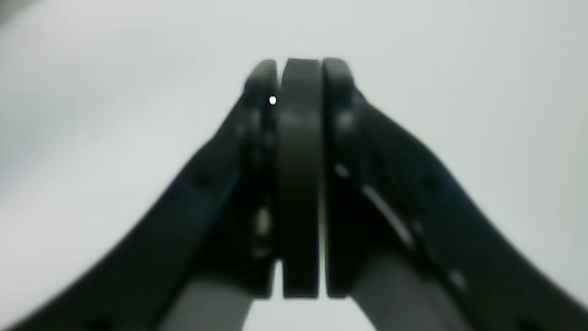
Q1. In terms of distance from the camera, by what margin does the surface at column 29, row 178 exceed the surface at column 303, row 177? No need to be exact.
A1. 20 cm

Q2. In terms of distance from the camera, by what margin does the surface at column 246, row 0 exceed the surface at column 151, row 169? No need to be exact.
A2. 6 cm

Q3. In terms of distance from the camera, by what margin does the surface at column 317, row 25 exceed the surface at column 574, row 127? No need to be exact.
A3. 5 cm

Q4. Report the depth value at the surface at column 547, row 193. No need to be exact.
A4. 27 cm

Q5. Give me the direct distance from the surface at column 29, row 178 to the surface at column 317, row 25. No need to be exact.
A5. 18 cm

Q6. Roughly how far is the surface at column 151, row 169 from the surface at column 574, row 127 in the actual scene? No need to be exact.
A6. 23 cm

